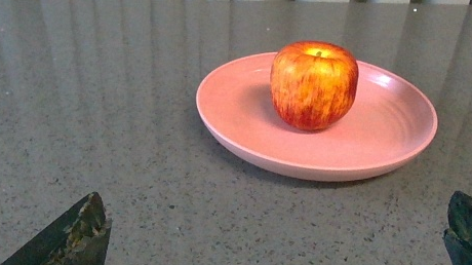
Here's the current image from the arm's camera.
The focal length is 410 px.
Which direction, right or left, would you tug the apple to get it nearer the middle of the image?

left

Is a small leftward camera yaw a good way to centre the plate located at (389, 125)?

no

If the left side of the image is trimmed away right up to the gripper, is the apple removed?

no

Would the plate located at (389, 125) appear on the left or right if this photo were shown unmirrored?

right

